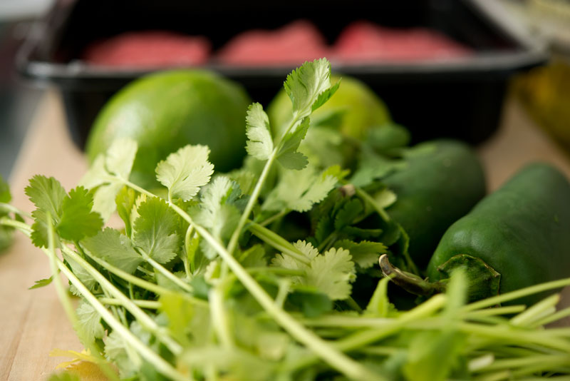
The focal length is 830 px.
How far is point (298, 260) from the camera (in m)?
0.21
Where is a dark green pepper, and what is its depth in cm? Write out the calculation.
Location: (434, 192)
Edge pixels: (410, 255), (458, 141)
Size in pixels = √((458 - 410)² + (255 - 141)²) = 124 px
Physical size ≈ 4.0 cm
Distance from the camera = focal length × physical size / size in pixels = 830 × 4.0 / 124 = 26.8 cm
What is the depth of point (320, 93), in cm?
21.3
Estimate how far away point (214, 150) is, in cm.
29.5
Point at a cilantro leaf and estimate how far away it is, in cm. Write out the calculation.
Location: (322, 270)
Edge pixels: (278, 254), (353, 280)
Size in pixels = √((353 - 278)² + (280 - 254)²) = 79 px
Physical size ≈ 2.0 cm
Distance from the camera = focal length × physical size / size in pixels = 830 × 2.0 / 79 = 21.0 cm
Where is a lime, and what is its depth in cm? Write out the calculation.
Location: (174, 120)
Edge pixels: (91, 130), (245, 111)
Size in pixels = √((245 - 91)² + (130 - 111)²) = 155 px
Physical size ≈ 5.5 cm
Distance from the camera = focal length × physical size / size in pixels = 830 × 5.5 / 155 = 29.5 cm
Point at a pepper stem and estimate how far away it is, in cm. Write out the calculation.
Location: (409, 280)
Edge pixels: (380, 265), (442, 291)
Size in pixels = √((442 - 380)² + (291 - 265)²) = 67 px
Physical size ≈ 1.8 cm
Distance from the camera = focal length × physical size / size in pixels = 830 × 1.8 / 67 = 22.3 cm
